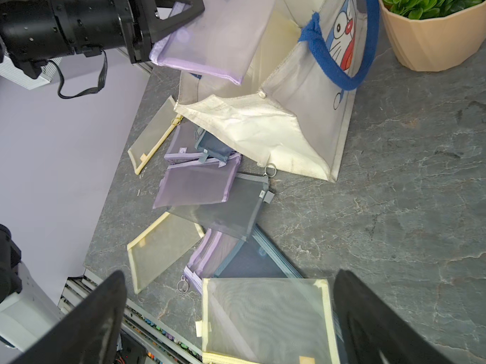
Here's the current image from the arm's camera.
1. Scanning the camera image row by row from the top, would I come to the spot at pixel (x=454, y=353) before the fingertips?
no
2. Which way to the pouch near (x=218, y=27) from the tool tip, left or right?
left
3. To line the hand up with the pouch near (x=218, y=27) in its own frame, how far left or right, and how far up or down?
left: 1.4 cm, then up: 8.3 cm
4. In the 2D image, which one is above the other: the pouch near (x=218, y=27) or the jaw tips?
the pouch near (x=218, y=27)
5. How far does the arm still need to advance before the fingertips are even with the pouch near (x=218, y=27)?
23.1 cm
